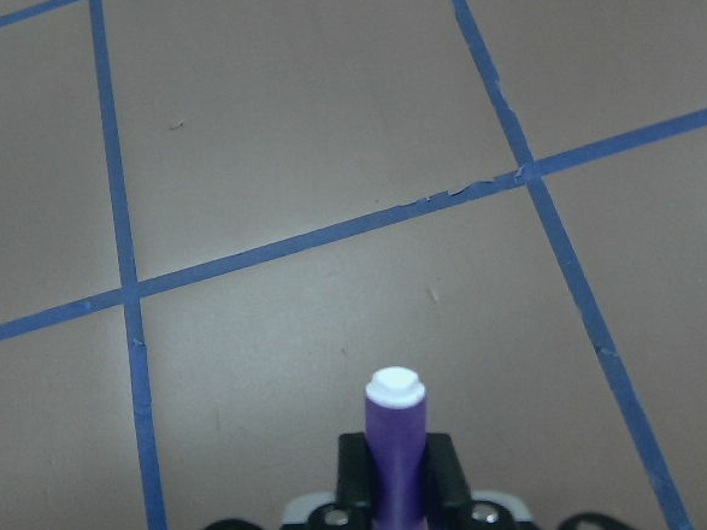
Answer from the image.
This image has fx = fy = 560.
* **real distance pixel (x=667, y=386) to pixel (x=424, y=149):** 0.18 m
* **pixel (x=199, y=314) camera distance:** 0.31 m
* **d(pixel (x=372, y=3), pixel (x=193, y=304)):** 0.23 m
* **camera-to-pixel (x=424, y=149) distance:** 0.33 m
